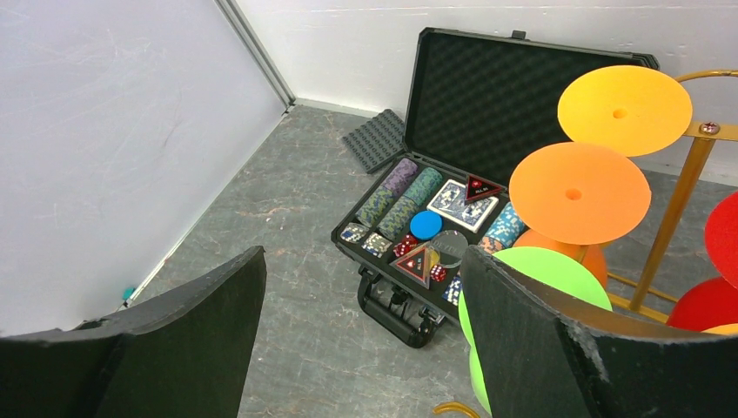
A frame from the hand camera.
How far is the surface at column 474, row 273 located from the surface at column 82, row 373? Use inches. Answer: 4 inches
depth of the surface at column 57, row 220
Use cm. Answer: 73 centimeters
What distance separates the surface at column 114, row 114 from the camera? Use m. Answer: 0.75 meters
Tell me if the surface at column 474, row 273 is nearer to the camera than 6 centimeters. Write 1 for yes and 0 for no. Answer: 0
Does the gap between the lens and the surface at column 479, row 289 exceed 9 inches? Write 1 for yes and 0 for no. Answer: 0
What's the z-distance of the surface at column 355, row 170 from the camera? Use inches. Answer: 31 inches
